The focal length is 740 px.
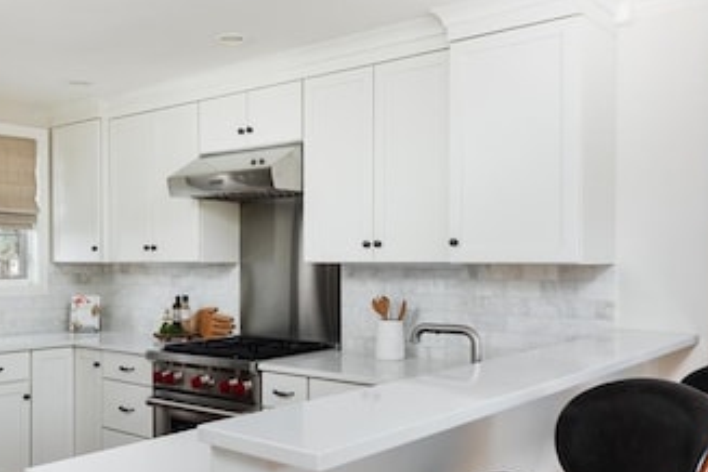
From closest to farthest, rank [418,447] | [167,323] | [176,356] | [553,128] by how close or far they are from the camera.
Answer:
[418,447] → [553,128] → [176,356] → [167,323]

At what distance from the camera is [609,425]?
155cm

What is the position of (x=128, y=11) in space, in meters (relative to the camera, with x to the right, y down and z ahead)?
(-0.95, -0.93, 3.09)

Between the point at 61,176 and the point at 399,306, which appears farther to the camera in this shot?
the point at 61,176

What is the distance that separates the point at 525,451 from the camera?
2.12 m

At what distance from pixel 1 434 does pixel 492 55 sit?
3264 mm

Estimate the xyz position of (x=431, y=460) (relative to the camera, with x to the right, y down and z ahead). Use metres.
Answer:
(0.18, 0.52, 1.70)

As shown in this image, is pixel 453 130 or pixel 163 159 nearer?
pixel 453 130

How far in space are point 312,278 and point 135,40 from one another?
5.03ft

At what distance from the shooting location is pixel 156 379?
151 inches

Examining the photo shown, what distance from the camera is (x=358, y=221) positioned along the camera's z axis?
3562mm

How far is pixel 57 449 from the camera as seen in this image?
4.23 meters

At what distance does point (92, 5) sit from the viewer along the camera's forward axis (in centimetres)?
300

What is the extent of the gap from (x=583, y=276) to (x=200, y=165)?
2.10 meters

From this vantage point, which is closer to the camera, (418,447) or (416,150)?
(418,447)

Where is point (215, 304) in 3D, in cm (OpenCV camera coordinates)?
(-88, 43, 454)

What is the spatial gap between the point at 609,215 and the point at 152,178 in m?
2.60

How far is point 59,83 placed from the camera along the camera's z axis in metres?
4.25

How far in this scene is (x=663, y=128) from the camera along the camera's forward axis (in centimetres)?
312

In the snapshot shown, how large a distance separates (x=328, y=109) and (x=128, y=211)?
160cm

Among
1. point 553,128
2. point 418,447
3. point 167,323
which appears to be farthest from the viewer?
point 167,323

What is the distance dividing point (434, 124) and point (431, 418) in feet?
7.15

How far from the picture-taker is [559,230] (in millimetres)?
2929
